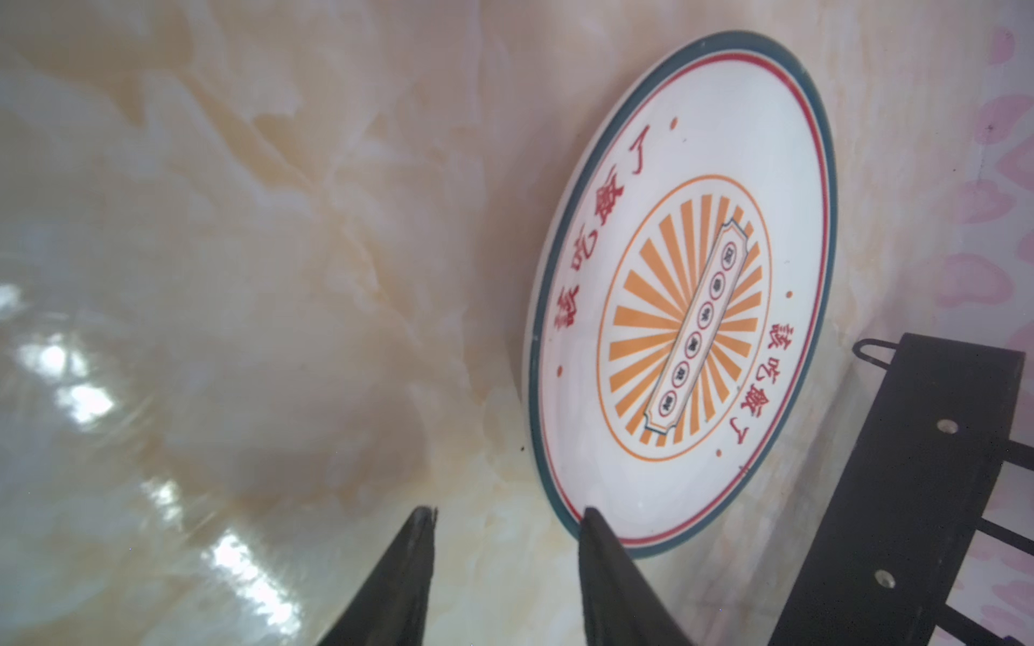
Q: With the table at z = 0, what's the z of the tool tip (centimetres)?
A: approximately 2.2cm
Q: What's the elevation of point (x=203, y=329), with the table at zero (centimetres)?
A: approximately 0.0cm
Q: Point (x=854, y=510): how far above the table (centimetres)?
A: approximately 3.6cm
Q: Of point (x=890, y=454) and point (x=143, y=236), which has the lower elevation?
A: point (x=143, y=236)
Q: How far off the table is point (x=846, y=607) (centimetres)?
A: approximately 4.9cm
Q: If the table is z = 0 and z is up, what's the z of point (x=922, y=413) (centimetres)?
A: approximately 4.5cm
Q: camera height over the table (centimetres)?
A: approximately 9.1cm
